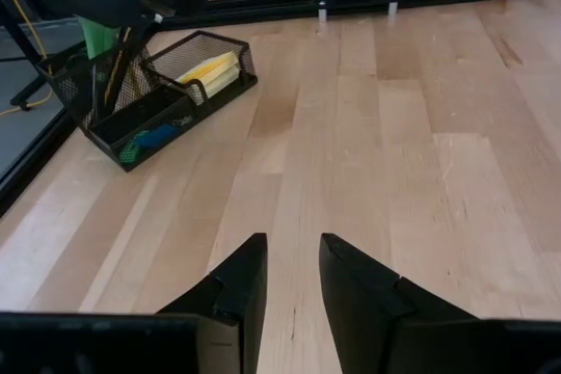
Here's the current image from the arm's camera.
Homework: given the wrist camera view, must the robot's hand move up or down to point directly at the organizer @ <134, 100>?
Up

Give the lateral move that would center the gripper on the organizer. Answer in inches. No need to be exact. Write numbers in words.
Left seven inches

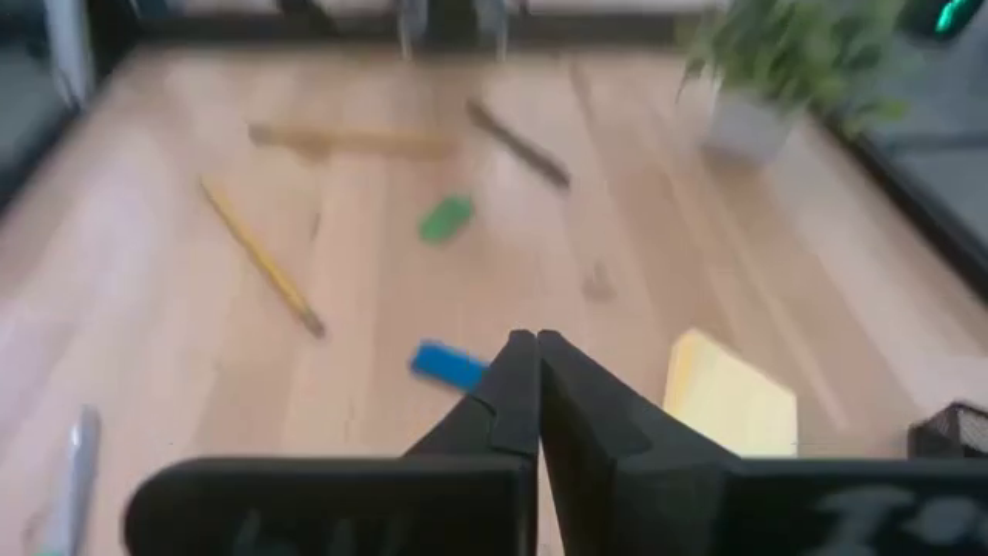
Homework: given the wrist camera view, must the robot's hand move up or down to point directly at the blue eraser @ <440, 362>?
Down

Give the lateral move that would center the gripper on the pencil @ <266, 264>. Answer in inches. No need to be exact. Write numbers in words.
Left seven inches

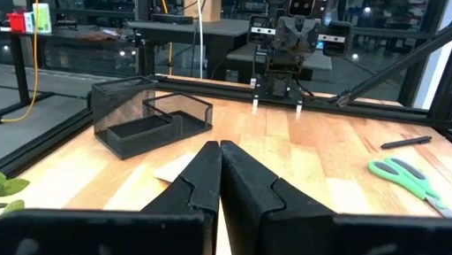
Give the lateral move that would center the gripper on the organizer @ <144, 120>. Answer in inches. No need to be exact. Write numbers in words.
Left four inches

